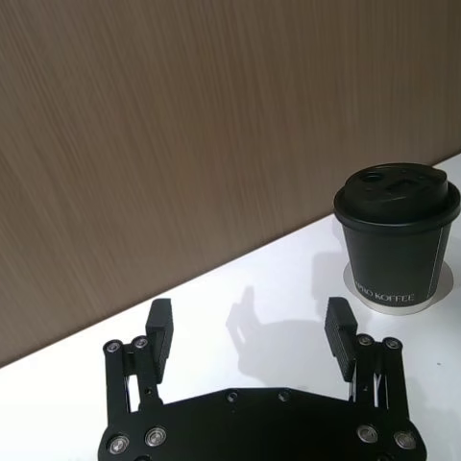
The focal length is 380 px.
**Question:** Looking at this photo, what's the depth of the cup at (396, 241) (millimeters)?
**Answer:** Close to 261 mm.

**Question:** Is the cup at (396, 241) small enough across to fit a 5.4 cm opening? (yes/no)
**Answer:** no

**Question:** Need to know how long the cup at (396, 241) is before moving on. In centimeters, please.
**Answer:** 11.3 cm end to end.

